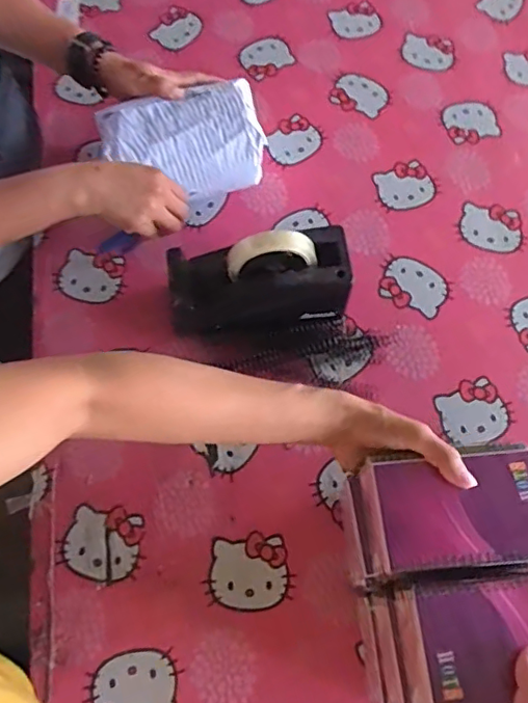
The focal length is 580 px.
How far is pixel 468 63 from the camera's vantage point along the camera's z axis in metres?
0.92

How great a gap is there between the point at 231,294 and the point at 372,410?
230 millimetres

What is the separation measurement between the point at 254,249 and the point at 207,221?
209 mm

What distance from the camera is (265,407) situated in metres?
0.46

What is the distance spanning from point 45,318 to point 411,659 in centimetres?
54.9

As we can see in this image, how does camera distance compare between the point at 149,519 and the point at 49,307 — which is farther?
the point at 49,307

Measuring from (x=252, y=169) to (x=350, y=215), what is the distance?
0.15 meters

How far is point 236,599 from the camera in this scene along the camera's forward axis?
1.922ft

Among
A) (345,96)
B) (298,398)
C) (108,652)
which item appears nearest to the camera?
(298,398)

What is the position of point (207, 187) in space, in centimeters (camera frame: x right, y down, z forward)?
(-6.9, -20.1, 71.4)

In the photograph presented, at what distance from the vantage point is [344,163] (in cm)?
82.0

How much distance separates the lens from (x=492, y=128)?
85.5 cm

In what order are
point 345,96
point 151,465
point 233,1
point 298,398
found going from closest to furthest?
point 298,398 → point 151,465 → point 345,96 → point 233,1

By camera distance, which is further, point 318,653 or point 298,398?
point 318,653

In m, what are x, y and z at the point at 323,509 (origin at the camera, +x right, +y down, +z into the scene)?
(0.064, 0.170, 0.621)

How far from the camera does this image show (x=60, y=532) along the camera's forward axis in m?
0.61

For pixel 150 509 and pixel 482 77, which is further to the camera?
pixel 482 77

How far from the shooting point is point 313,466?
637 mm

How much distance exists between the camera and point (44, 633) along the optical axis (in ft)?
1.88

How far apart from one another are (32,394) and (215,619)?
32.7 centimetres

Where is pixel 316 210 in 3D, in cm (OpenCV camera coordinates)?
(7.0, -18.9, 77.8)

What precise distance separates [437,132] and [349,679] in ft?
2.36

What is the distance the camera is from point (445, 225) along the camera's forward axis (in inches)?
30.61
